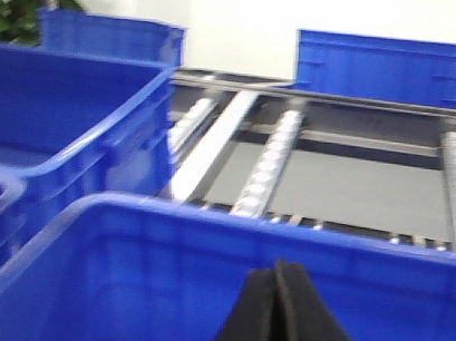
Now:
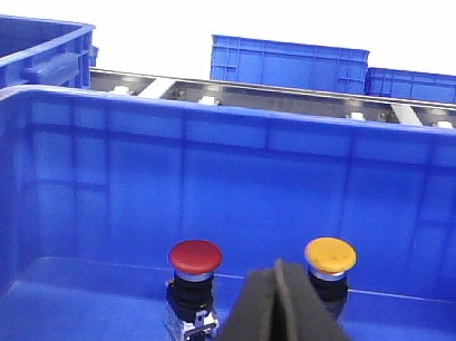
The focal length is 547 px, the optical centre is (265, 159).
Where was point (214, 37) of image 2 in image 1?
[301, 31]
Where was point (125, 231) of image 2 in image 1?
[197, 338]
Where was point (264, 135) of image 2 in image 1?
[347, 265]
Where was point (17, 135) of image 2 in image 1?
[88, 248]
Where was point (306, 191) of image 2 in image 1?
[393, 322]
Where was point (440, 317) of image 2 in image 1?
out of view
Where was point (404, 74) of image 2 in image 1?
out of view
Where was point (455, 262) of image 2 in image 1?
out of view
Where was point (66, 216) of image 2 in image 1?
[138, 319]
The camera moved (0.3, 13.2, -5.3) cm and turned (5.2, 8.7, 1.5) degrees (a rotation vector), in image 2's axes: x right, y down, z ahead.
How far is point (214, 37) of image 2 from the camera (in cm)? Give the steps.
Same point in image 1: (301, 31)
Lens distortion: small
Corrected for the turn = (301, 31) rotated by (-5.2, -8.7, -1.5) degrees = (215, 82)
Disparity in y = 82 - 37 = 45 px
Pixels from centre = 82 - 159 = -77 px
Depth = (focal length * move down - pixels from centre * move ahead) / disparity = (547 * 13.2 - (-77) * (-5.3)) / 45 = (7220.4 - 408.1) / 45 = 6812.3 / 45 = 151.4 cm
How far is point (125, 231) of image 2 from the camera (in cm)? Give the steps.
Same point in image 1: (197, 338)
Lens distortion: small
Corrected for the turn = (197, 338) rotated by (-5.2, -8.7, -1.5) degrees = (112, 405)
Disparity in y = 405 - 231 = 174 px
Pixels from centre = 405 - 159 = 246 px
Depth = (focal length * move down - pixels from centre * move ahead) / disparity = (547 * 13.2 - 246 * (-5.3)) / 174 = (7220.4 - (-1303.8)) / 174 = 8524.2 / 174 = 49.0 cm
